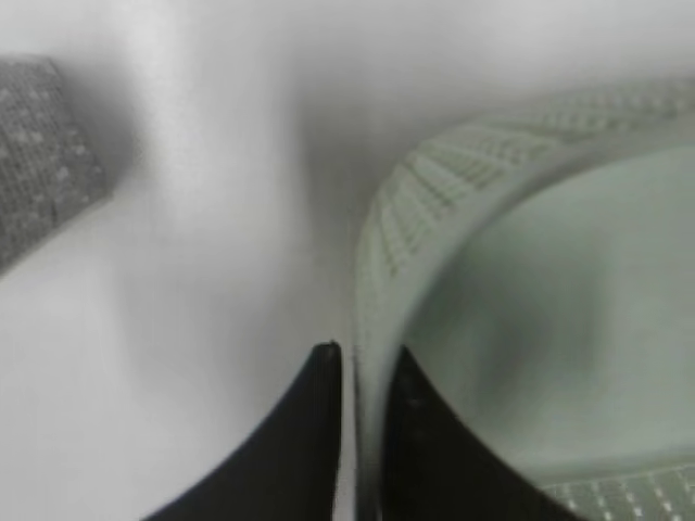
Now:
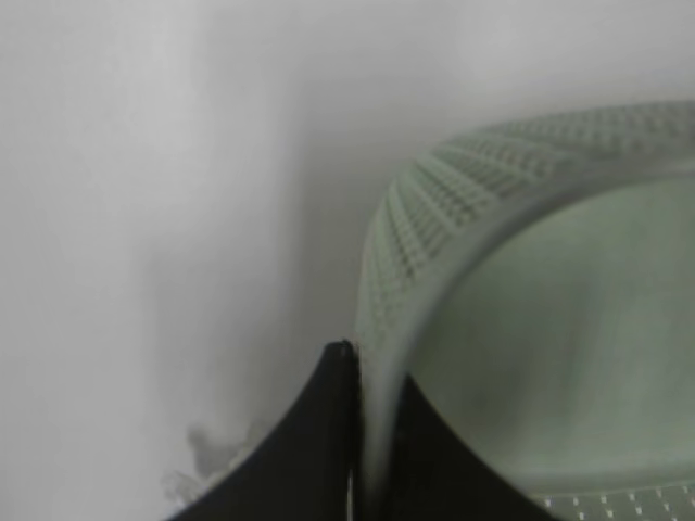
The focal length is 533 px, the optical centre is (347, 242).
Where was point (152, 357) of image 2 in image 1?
out of view
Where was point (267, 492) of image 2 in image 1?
on the gripper
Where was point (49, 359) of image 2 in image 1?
out of view
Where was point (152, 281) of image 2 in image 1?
out of view
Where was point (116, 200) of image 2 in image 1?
out of view
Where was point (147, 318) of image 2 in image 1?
out of view
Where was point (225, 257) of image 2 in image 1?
out of view
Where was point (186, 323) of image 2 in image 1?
out of view
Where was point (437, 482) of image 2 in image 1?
on the gripper
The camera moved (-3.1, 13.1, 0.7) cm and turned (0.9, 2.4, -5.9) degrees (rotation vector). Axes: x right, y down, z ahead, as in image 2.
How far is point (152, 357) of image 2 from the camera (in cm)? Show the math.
In image 1: out of view, so can't triangulate
Estimated depth ≈ 19.2 cm
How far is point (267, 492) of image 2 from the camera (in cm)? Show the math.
In image 1: it moves with the camera, so can't triangulate
Estimated depth ≈ 6.7 cm
